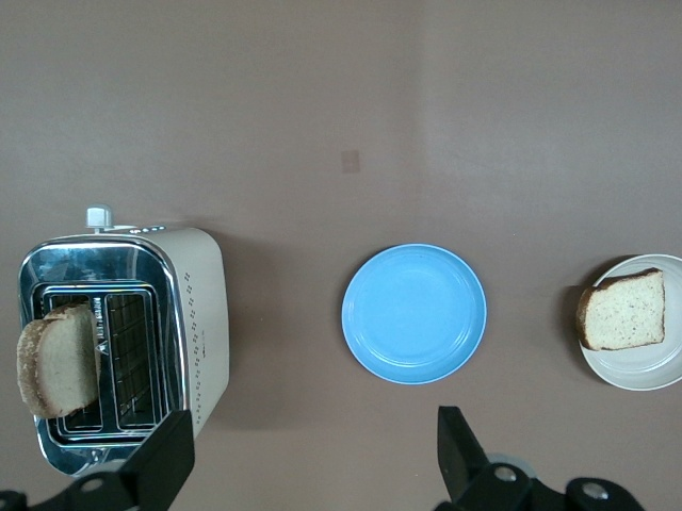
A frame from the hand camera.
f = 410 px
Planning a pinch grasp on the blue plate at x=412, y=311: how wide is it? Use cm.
about 19.8 centimeters
